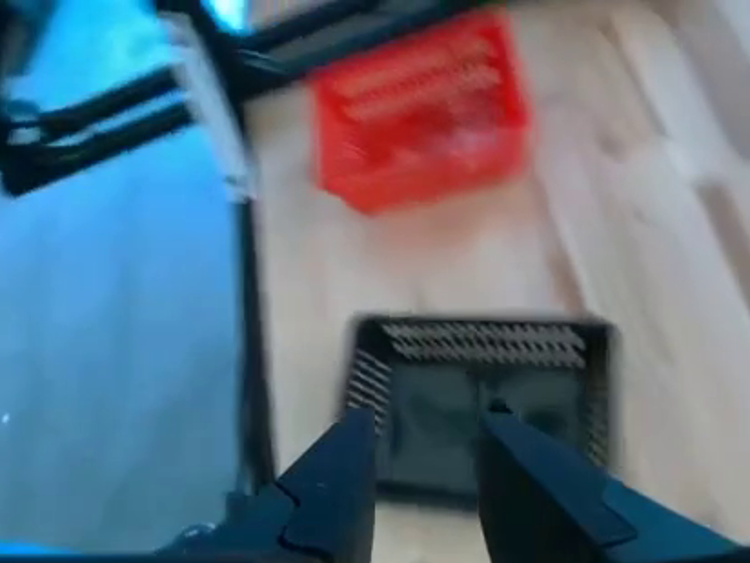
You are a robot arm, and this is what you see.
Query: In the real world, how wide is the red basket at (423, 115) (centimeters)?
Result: 14.8 centimeters
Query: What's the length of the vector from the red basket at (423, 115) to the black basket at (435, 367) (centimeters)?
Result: 21.1 centimeters
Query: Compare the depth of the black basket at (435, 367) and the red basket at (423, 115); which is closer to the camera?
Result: The black basket
